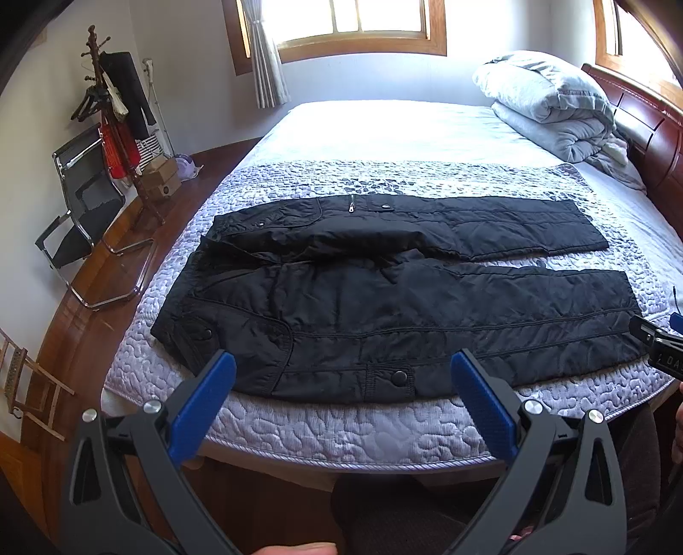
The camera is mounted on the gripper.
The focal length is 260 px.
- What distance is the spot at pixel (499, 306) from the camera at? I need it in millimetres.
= 299
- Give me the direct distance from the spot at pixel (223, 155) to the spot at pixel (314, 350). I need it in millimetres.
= 2383
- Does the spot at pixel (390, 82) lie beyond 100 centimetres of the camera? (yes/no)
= Yes
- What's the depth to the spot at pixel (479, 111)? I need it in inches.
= 43.1
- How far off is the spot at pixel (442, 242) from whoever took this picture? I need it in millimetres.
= 400
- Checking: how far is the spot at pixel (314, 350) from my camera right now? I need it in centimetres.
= 27.8
